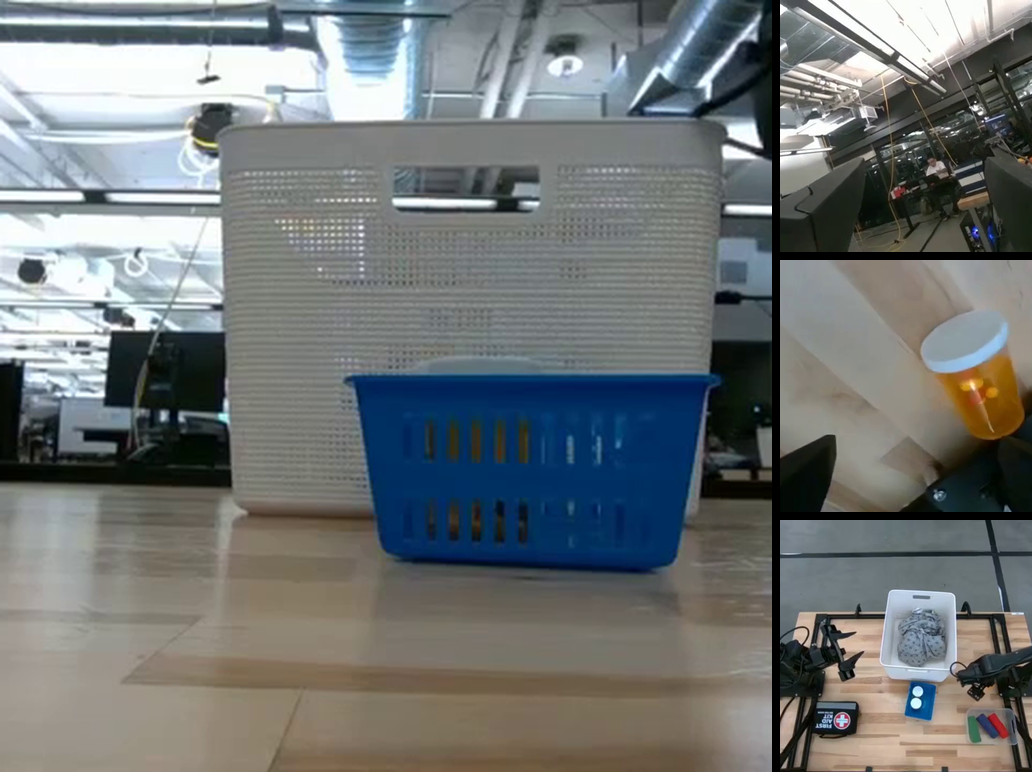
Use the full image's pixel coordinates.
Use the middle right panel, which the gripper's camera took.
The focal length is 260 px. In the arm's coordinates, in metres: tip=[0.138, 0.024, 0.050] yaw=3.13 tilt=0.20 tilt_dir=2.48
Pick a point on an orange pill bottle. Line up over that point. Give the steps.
Orange pill bottle: at (976, 377)
Going straight down, the gripper lands at: (895, 385)
Gap right in the image ≈ 0.035 m
Gap up in the image ≈ 0.019 m
Image right, in the arm's axes = (cos(yaw), sin(yaw)) = (cos(3.13), sin(3.13)) = (-1.000, 0.012)
Image up, in the arm's axes = (-sin(yaw), cos(yaw)) = (-0.012, -1.000)
Move = gap right × image right + gap up × image up = 0.035 × (-1.000, 0.012) + 0.019 × (-0.012, -1.000) = (-0.035, -0.019) m
Target = tip + move = (0.138, 0.024) + (-0.035, -0.019) = (0.103, 0.005) m
Distance to move = √((-0.035)² + (-0.019)²) = 0.040 m
Lined up already (within 0.02 m)? 0.040 ≥ 0.02, so no
